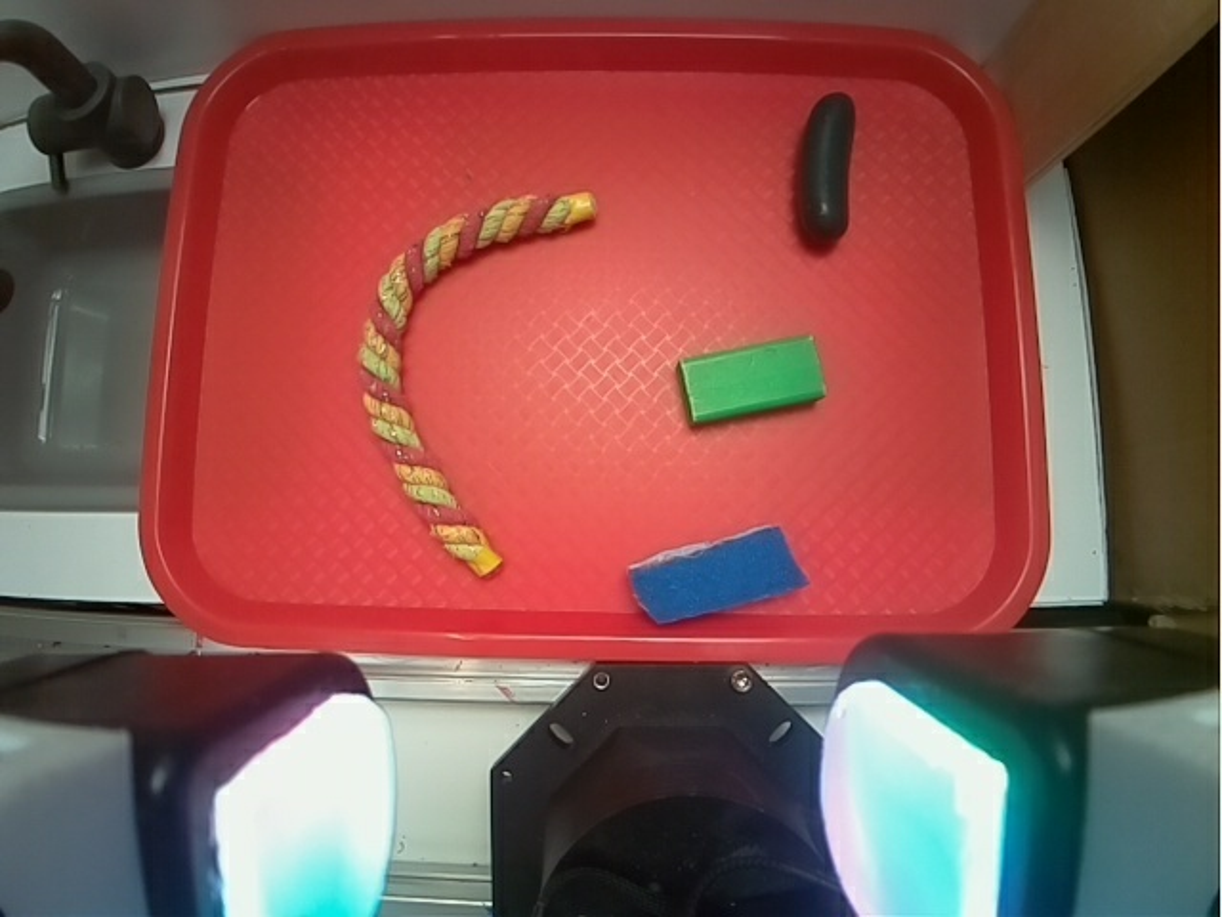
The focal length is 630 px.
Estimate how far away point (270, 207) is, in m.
0.30
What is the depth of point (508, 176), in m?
0.29
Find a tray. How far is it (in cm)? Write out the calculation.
Position in the image: (594, 621)
Opposite edges: (157, 336), (1031, 346)
Span in pixels = sqrt((1031 - 157)^2 + (346 - 336)^2) = 874 px
Real span ≈ 39.3 cm
Distance from the camera = focal length * real span / span in pixels = 630 * 39.3 / 874 = 28.3 cm
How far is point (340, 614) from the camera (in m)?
0.27
